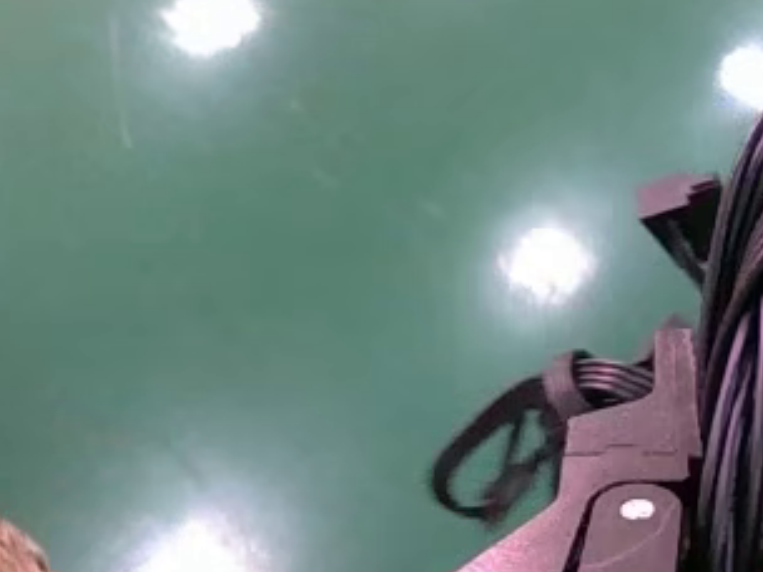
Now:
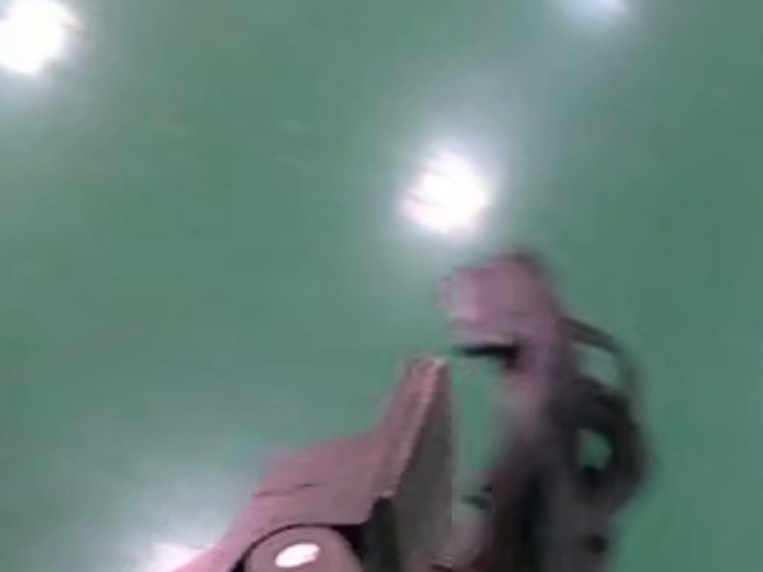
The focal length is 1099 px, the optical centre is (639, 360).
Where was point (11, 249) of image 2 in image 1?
[160, 265]
